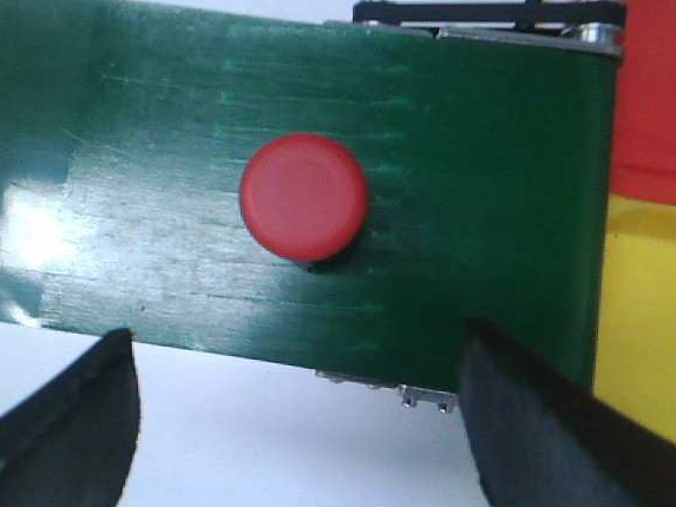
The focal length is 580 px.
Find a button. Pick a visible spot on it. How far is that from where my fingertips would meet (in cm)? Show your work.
Where the fingertips would meet: pixel (309, 369), depth ≈ 11.7 cm
Button: pixel (302, 182), depth ≈ 17.2 cm
Ahead = object depth − fingertip depth = 17.2 − 11.7 = 5.5 cm
Right of the fingertips ≈ -0.1 cm
Down from the fingertips ≈ -4.0 cm
Distance = √(ahead² + right² + down²) = √(5.5² + (-0.1)² + (-4.0)²) = 6.8 cm
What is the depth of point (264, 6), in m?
0.324
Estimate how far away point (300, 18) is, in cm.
32.2
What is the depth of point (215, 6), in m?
0.325
